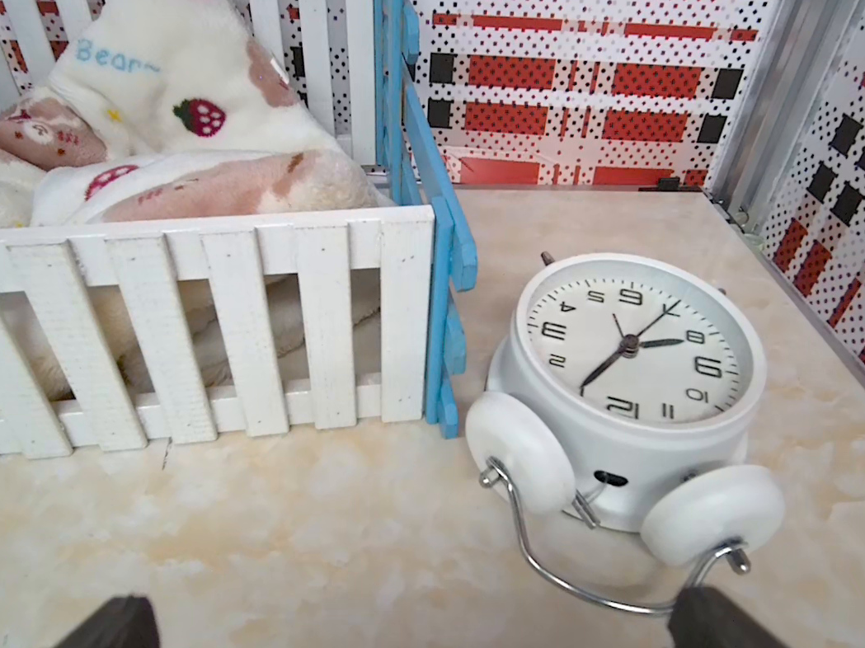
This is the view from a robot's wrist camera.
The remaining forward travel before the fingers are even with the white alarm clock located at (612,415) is 0.106 m.
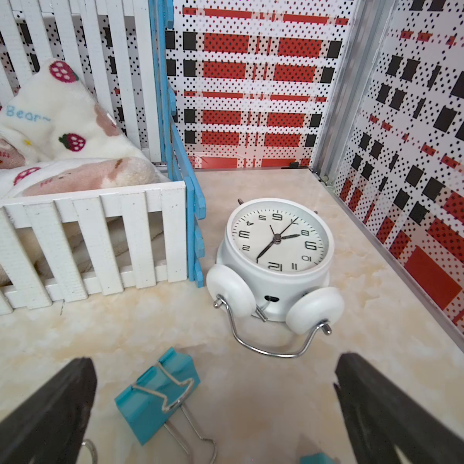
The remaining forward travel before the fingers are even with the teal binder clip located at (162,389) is 0.046 m.
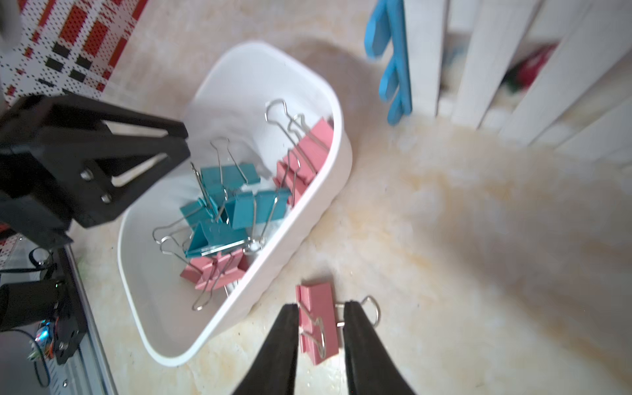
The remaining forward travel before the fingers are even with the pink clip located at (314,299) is 0.058 m.
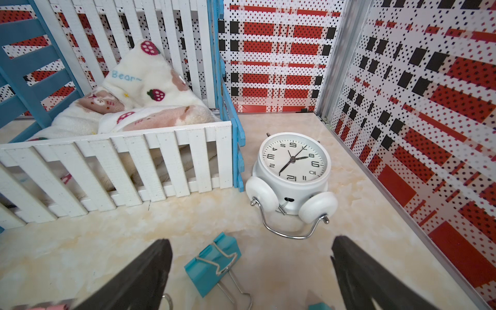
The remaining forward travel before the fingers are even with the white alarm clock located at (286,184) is 0.113 m.
